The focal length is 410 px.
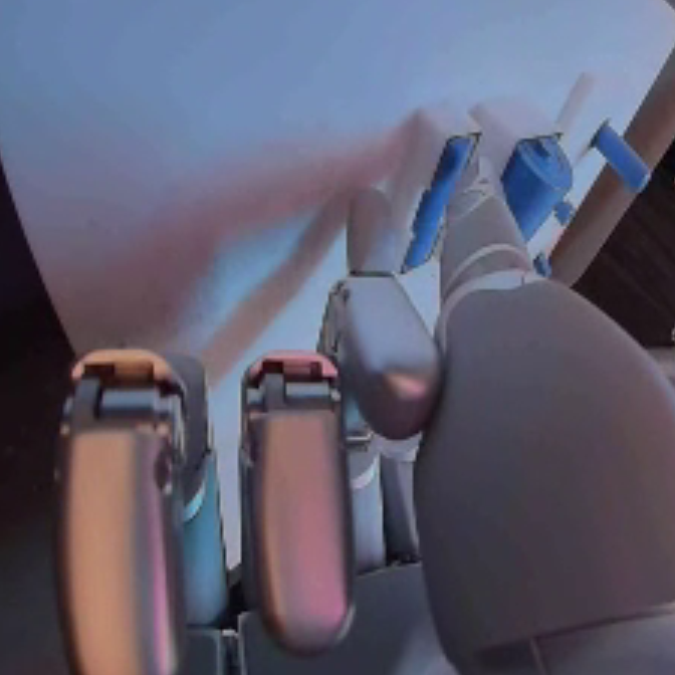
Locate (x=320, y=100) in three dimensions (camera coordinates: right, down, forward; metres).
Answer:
(-0.006, -0.049, 0.100)

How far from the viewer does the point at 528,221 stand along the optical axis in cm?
14.8

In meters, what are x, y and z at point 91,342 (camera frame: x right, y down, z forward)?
(-0.066, 0.001, 0.102)

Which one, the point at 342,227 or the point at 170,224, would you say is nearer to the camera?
the point at 170,224

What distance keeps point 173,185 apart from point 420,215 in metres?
0.086

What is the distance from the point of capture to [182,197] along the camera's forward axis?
0.094 meters

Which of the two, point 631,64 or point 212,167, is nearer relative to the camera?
point 212,167

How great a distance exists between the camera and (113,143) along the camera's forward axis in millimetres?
75

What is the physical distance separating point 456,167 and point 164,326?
100mm

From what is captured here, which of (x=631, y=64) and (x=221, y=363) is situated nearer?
(x=221, y=363)

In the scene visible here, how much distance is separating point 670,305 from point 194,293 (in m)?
1.904

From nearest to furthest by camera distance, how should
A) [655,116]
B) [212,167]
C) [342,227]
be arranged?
1. [212,167]
2. [342,227]
3. [655,116]

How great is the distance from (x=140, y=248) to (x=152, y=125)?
26 millimetres

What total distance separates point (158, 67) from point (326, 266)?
8.8 cm

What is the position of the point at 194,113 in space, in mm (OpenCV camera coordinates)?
(-32, -38, 82)

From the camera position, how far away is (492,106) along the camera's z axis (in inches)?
5.36

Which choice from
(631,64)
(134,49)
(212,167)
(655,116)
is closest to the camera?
(134,49)

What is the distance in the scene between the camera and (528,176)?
134 millimetres

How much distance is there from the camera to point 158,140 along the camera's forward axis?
81mm

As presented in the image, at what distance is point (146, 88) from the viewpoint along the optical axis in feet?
0.237

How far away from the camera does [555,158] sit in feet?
0.461

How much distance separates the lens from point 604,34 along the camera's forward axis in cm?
14.8
